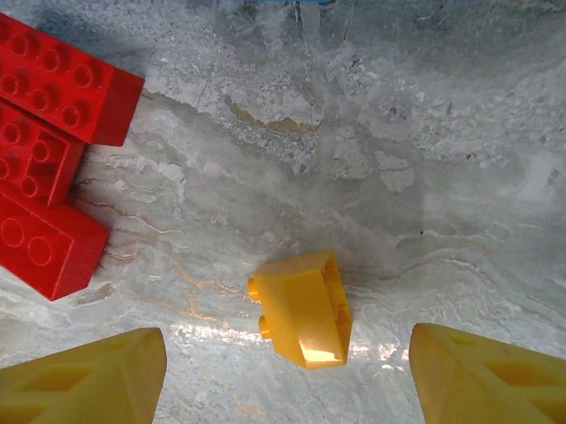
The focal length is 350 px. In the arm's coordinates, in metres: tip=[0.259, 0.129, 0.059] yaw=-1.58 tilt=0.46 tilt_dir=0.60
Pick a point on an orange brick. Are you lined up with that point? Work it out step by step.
Orange brick: at (305, 309)
Where the gripper would land: (301, 322)
Gap right in the image ≈ 0.002 m
Gap up in the image ≈ 0.004 m
Image right, in the arm's axes = (cos(yaw), sin(yaw)) = (cos(-1.58), sin(-1.58)) = (-0.009, -1.000)
Image up, in the arm's axes = (-sin(yaw), cos(yaw)) = (1.000, -0.009)
Move = gap right · image right + gap up · image up = 0.002 · (-0.009, -1.000) + 0.004 · (1.000, -0.009) = (0.004, -0.002) m
Target = tip + move = (0.259, 0.129) + (0.004, -0.002) = (0.263, 0.127) m
Length of the move = √(0.004² + (-0.002)²) = 0.004 m
Lined up (within 0.02 m)? 0.004 < 0.02, so yes
